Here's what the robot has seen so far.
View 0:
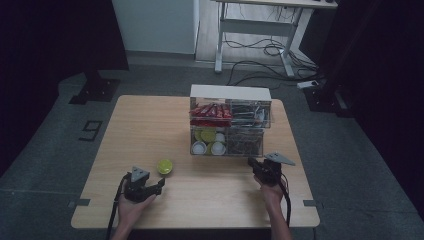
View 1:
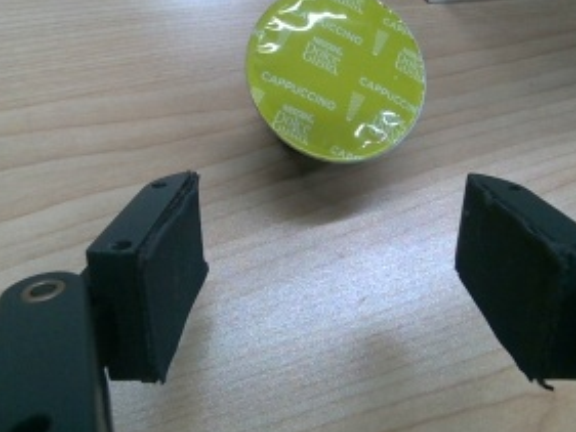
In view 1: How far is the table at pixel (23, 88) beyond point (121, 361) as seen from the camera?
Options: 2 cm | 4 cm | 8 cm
8 cm
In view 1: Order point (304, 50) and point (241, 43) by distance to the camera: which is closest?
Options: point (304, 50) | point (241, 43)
point (304, 50)
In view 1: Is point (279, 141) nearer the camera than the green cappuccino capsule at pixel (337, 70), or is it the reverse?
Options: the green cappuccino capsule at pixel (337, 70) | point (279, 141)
the green cappuccino capsule at pixel (337, 70)
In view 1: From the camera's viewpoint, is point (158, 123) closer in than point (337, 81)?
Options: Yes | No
No
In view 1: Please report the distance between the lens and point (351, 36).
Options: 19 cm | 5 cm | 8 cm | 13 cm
13 cm
